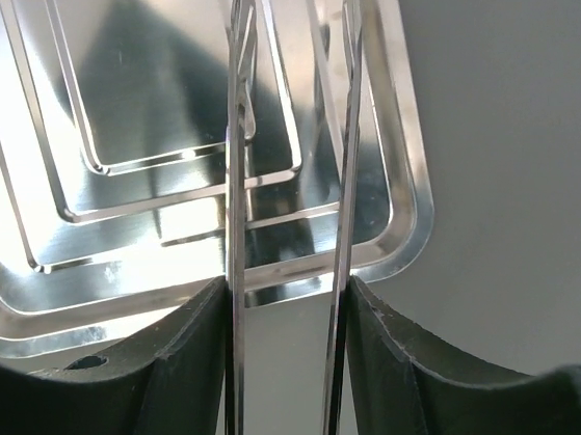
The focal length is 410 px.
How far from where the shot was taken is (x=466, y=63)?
22.3 cm

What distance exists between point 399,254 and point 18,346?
0.207 metres

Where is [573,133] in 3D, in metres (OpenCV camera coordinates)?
(0.162, -0.048, 0.230)

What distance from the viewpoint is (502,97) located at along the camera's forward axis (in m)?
0.226

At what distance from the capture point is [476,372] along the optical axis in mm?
67

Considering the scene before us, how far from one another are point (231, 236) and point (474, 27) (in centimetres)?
17.5

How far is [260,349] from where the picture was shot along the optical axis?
226 mm

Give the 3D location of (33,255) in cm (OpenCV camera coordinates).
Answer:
(-13.5, 2.0, 21.4)

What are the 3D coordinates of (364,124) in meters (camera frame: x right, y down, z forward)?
(0.040, -0.051, 0.222)

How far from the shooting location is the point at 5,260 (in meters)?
0.213

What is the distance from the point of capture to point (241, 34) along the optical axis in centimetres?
21.5

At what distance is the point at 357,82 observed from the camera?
8.66 inches

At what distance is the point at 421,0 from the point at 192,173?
15.4 cm

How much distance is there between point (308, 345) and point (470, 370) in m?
0.167

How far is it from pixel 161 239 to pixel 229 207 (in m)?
0.040

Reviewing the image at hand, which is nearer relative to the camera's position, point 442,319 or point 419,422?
point 419,422

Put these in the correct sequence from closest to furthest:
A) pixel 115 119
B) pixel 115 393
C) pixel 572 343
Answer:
pixel 115 393 → pixel 115 119 → pixel 572 343

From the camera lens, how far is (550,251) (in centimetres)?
23.4

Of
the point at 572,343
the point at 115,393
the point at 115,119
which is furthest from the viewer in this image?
the point at 572,343

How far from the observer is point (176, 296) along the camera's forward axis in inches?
8.64

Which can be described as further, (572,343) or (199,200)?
(572,343)

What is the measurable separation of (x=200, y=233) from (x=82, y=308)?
7.5cm

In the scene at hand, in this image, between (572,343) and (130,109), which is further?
(572,343)
